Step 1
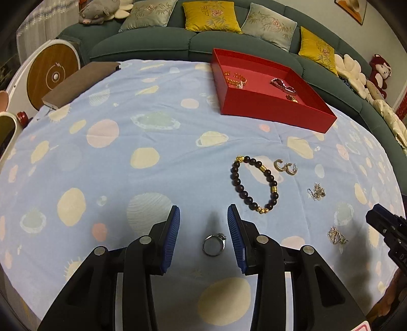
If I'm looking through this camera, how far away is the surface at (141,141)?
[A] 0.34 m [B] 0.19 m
B
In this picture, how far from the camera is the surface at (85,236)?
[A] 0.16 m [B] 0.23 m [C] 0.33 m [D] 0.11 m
D
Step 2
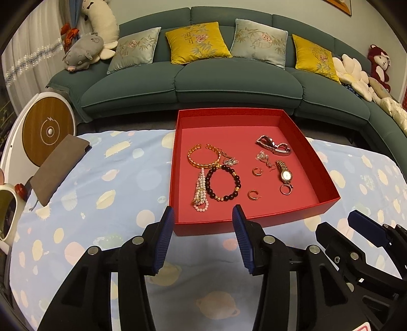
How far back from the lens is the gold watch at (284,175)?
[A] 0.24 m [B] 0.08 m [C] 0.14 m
A
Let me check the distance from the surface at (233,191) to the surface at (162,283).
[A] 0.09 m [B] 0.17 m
B
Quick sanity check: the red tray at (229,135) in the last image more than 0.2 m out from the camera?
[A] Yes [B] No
A
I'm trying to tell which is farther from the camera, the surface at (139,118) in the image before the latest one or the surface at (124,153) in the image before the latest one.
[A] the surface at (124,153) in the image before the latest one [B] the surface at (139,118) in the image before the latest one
B
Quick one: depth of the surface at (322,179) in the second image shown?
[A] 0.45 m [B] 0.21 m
B
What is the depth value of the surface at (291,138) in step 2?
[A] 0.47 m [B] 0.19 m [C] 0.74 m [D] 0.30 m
D
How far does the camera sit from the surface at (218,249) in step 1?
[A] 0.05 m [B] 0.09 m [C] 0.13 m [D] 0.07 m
C
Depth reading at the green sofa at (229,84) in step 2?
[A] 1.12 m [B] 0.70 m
B
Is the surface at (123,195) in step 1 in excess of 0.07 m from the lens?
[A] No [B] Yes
B
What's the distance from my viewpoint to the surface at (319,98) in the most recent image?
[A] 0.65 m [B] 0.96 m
A
